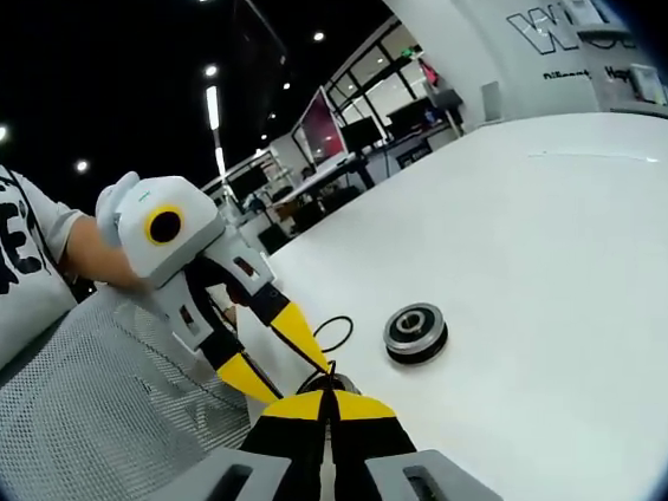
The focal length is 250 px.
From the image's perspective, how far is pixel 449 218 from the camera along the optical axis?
11.52 inches

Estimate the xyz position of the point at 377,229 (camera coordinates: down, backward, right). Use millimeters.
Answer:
(-32, -383, 68)

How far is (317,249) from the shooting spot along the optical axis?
0.45 meters

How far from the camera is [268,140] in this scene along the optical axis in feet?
15.37

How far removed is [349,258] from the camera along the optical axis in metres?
0.34

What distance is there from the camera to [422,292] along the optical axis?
20.1 cm

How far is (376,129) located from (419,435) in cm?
285.7

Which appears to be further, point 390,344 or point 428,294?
point 428,294

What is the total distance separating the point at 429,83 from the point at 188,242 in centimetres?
265.1

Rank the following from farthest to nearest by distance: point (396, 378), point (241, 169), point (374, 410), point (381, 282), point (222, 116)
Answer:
point (241, 169) → point (222, 116) → point (381, 282) → point (396, 378) → point (374, 410)

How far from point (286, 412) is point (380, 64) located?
413.9 cm

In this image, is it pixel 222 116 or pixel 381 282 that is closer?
pixel 381 282

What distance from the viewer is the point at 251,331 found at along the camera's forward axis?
29.8cm

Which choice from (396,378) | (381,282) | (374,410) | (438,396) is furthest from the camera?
(381,282)

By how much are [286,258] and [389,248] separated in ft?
0.88

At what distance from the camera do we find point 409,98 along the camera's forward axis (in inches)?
119.39

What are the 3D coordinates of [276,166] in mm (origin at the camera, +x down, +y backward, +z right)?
(-1643, -4557, -1107)

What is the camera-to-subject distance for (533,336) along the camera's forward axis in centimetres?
10.6

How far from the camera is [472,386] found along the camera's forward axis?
0.347 feet

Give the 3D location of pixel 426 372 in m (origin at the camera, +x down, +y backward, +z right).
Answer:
(0.073, -0.131, 0.056)

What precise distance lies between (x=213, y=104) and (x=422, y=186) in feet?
10.40

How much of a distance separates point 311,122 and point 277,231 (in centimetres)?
293.6

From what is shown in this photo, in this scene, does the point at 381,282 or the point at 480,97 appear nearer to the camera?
the point at 381,282
